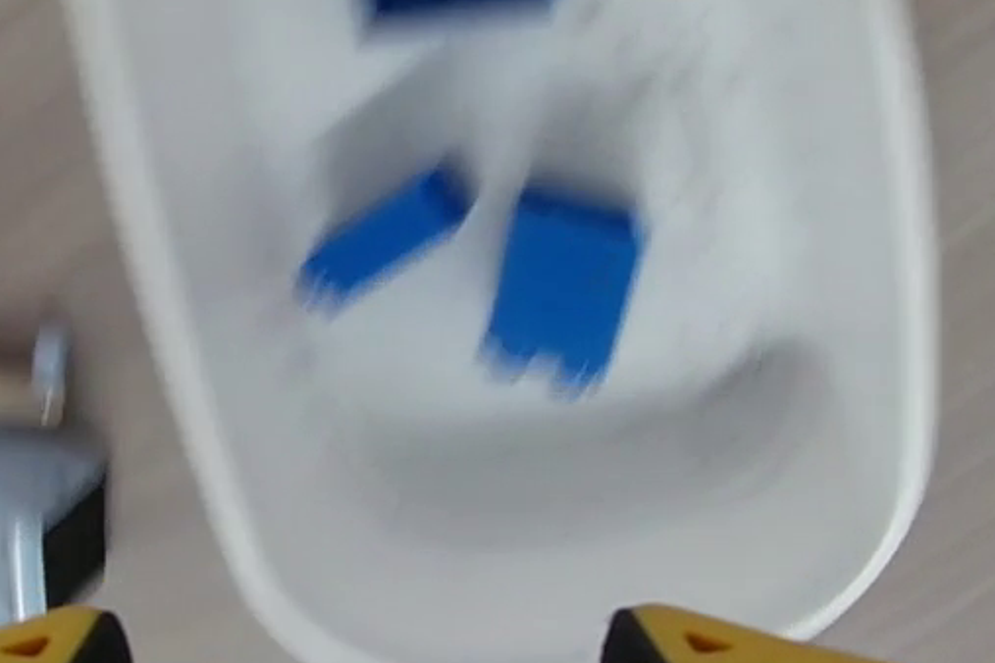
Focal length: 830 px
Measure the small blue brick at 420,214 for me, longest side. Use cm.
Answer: 4.6
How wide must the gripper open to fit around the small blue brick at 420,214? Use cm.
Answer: 1.5
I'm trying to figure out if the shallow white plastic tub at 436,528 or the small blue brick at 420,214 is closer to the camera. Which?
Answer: small blue brick
